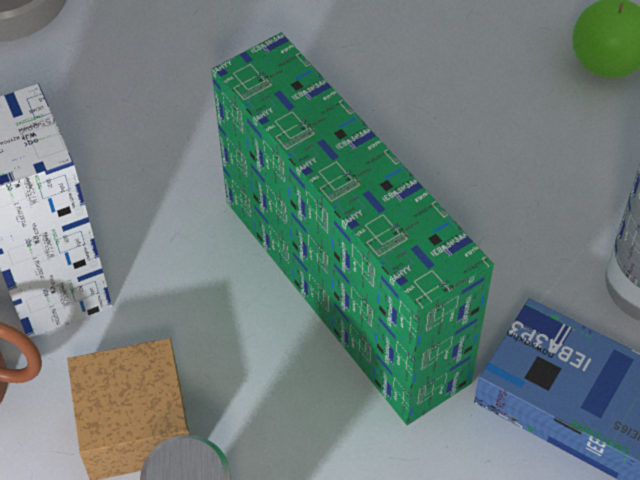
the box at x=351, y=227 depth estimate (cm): 84.6
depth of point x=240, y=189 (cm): 100.5
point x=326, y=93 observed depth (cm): 90.7
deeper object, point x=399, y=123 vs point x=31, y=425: point x=399, y=123
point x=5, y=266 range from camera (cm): 90.7
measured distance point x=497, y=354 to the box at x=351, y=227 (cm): 16.2
